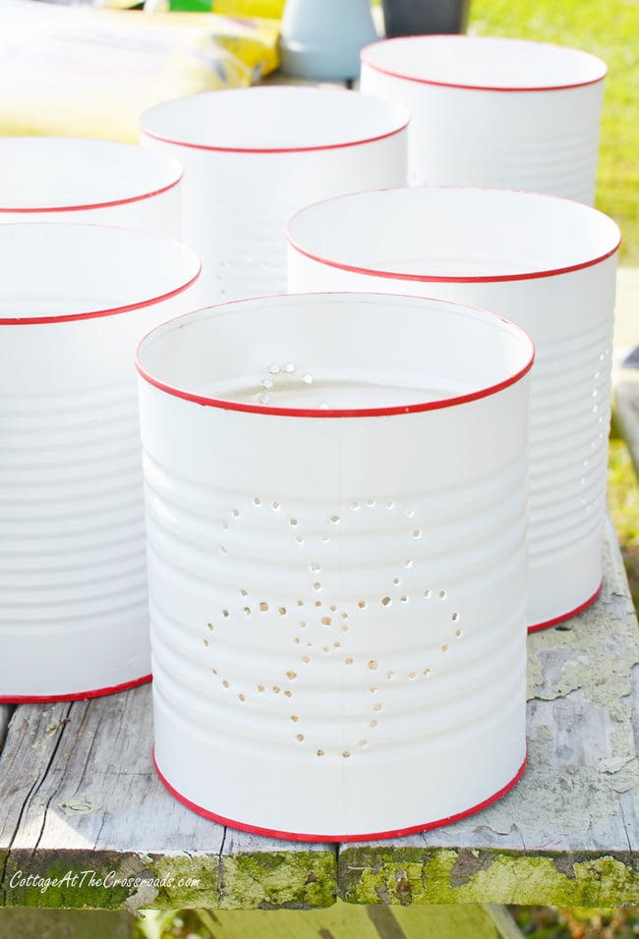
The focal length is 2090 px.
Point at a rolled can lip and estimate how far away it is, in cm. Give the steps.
Location: (332, 413)
Edges: (135, 359), (533, 362)
Apparent span = sqrt((533 - 135)^2 + (362 - 359)^2) = 398 px
Real span ≈ 15.7 cm
Depth = focal length * real span / apparent span = 2090 * 15.7 / 398 = 82.4 cm
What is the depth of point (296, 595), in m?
0.832
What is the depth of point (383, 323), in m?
0.935
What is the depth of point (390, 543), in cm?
82.4
